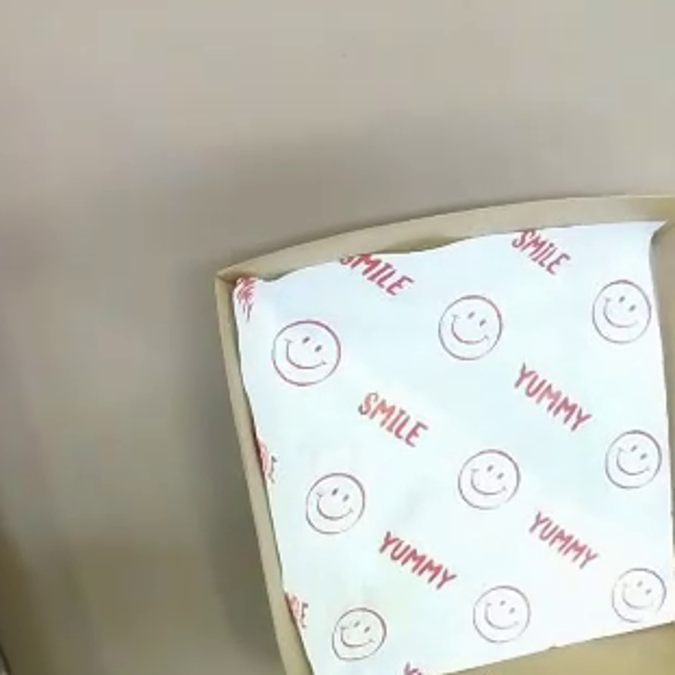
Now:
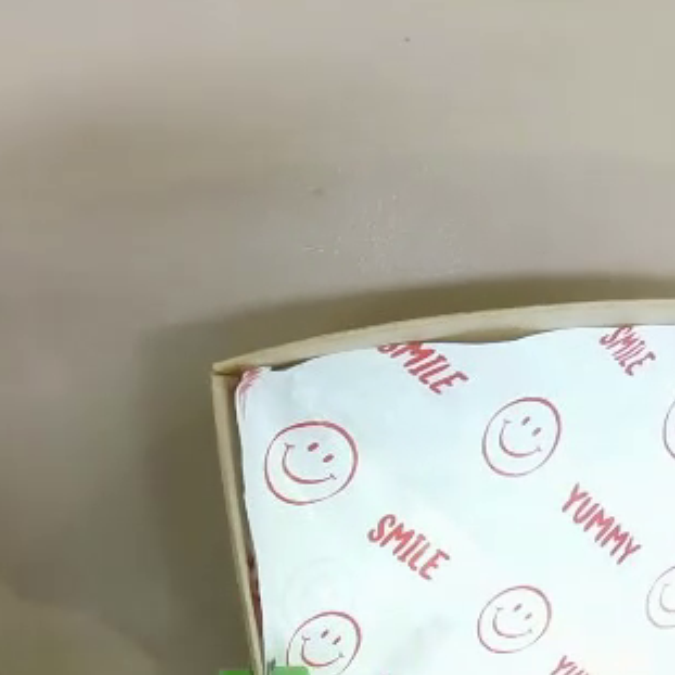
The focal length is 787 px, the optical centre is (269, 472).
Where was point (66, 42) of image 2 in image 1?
[108, 76]
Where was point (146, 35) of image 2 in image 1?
[162, 69]
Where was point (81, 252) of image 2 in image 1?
[124, 219]
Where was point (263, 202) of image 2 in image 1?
[247, 179]
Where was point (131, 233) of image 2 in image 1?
[157, 204]
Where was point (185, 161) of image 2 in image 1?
[192, 154]
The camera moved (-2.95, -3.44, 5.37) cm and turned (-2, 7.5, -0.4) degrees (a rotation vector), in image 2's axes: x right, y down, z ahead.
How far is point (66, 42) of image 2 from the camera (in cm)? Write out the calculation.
Same point in image 1: (108, 76)
Lens distortion: too large to triangulate
Estimated depth: about 12.4 cm
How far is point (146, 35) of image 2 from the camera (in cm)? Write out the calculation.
Same point in image 1: (162, 69)
Lens distortion: too large to triangulate
Estimated depth: about 12.6 cm
